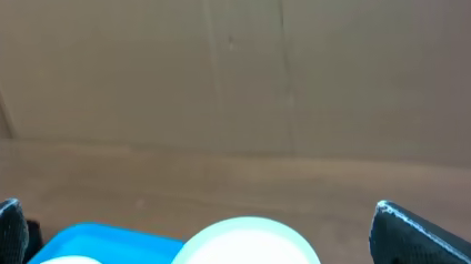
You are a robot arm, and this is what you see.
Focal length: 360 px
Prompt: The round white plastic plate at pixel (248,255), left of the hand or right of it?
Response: Right!

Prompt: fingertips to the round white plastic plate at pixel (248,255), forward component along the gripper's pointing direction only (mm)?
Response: 268 mm.

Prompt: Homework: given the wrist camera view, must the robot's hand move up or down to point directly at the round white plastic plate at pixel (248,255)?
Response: Down in the wrist-cam view.

